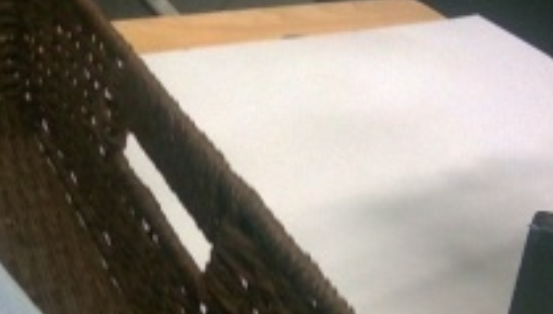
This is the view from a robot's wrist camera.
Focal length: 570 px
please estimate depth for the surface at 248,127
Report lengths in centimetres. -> 42.8 centimetres
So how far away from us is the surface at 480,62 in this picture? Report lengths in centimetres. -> 63.3 centimetres
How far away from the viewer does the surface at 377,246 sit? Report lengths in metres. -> 0.364 metres
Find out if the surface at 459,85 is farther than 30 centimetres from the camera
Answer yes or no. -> yes
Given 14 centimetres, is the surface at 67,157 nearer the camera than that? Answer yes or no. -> no
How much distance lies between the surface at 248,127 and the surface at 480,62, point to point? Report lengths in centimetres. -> 31.1 centimetres
